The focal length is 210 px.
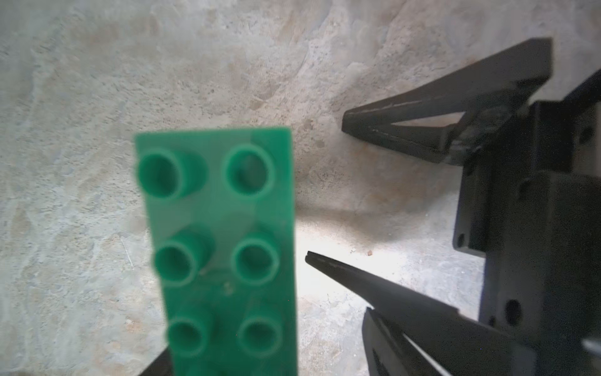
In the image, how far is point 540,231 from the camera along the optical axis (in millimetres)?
63

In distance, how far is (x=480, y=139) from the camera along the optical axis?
0.320 ft

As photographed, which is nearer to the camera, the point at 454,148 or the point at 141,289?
the point at 454,148

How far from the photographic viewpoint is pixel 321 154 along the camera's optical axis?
0.13 m

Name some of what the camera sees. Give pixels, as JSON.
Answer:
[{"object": "dark green brick", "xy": [221, 248]}]

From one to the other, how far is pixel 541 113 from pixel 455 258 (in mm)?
107

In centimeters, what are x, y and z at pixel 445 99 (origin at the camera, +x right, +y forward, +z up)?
(6.0, 8.2, 3.6)

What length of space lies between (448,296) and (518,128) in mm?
123

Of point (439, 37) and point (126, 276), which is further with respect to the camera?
point (126, 276)

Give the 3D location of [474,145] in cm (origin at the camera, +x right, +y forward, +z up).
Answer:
(8.9, 10.3, 2.4)

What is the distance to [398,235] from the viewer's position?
14.5cm

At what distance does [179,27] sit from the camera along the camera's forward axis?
11.7 cm

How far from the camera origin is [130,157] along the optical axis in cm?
13.0

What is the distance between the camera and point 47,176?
0.429ft

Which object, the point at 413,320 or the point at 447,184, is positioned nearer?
the point at 413,320

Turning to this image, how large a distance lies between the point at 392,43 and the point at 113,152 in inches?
6.98

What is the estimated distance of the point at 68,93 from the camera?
122mm

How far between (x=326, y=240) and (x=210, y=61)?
0.409 ft
